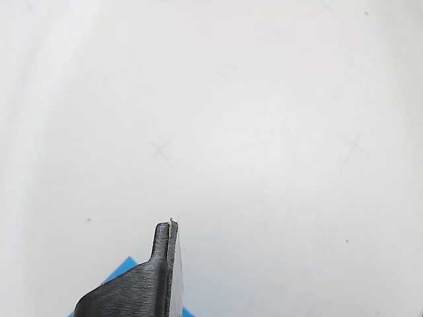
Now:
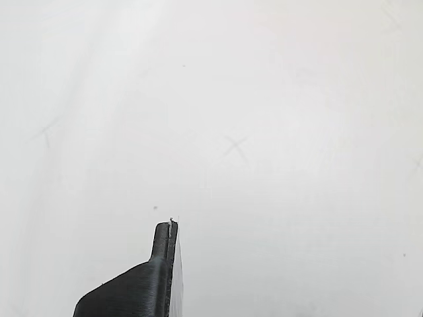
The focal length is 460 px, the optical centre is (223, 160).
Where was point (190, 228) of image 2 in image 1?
[127, 237]
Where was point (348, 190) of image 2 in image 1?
[284, 182]
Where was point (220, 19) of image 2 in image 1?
[144, 28]
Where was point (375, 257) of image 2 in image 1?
[319, 248]
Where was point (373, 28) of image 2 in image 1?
[302, 13]
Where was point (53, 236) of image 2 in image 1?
[6, 258]
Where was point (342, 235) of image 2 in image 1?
[281, 229]
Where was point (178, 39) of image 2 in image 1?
[105, 55]
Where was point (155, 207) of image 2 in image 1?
[93, 221]
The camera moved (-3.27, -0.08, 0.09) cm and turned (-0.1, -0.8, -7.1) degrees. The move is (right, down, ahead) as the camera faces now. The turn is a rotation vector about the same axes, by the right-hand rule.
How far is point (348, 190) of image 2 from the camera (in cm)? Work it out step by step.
Match in image 1: (284, 182)
Lens distortion: too large to triangulate
Depth by eye ≈ 23.2 cm
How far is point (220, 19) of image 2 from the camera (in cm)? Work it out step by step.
Match in image 1: (144, 28)
Lens distortion: too large to triangulate
Depth by eye ≈ 26.8 cm
